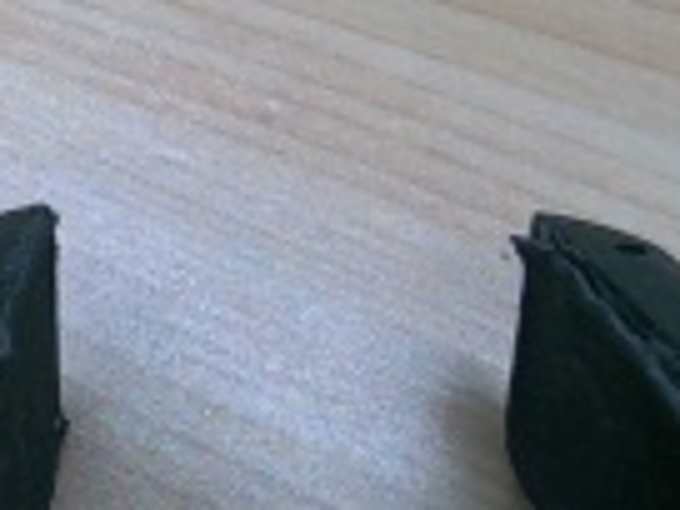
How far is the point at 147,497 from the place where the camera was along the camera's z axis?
0.103 metres

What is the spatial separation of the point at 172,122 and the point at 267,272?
2.3 centimetres

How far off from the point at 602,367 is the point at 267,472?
38mm

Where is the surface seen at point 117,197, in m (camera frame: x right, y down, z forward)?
(-0.025, -0.006, 0.120)

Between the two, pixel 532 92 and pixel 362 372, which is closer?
pixel 362 372

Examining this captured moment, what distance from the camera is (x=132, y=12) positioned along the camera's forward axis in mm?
134

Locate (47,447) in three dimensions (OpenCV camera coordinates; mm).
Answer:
(-25, 16, 90)

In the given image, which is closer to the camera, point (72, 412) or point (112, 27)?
point (72, 412)

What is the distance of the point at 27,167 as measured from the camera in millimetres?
120

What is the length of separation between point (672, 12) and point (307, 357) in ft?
0.222

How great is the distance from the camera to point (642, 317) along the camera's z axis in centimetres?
7.9

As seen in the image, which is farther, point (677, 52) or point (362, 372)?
point (677, 52)

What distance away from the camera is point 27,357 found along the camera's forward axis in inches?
3.10

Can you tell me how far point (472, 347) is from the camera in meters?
0.116

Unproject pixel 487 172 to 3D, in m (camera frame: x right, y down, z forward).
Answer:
(0.016, -0.009, 0.127)

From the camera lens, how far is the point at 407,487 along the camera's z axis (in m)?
0.107

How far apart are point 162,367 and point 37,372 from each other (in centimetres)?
2.9

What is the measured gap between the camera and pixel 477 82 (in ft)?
0.438

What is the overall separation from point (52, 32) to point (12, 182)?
22 mm

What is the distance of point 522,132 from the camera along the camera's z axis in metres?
0.130
